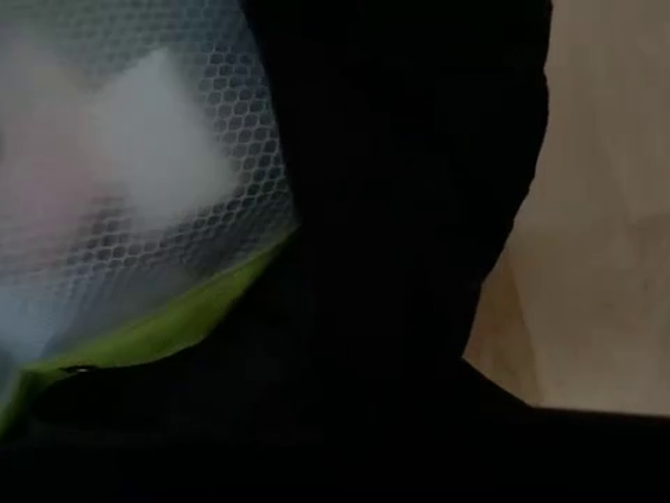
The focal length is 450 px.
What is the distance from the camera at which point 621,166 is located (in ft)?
0.586

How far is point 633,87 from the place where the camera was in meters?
0.178

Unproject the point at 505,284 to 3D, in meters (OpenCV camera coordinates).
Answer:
(0.070, 0.014, 0.190)

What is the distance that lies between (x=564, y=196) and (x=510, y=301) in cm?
4.7

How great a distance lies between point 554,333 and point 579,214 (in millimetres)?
48

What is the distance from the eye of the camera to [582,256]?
0.598 ft

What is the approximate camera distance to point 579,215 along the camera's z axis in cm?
18.3

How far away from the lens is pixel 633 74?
17.8 cm

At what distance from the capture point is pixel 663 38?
0.576 ft

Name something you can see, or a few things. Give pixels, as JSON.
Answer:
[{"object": "mesh pocket", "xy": [64, 182]}]

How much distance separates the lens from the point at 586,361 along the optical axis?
0.592 feet

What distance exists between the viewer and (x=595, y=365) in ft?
0.589

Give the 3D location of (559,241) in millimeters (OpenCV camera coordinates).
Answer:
(88, -4, 185)

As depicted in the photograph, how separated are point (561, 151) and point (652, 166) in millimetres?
31

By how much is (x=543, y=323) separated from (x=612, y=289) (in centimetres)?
2.7
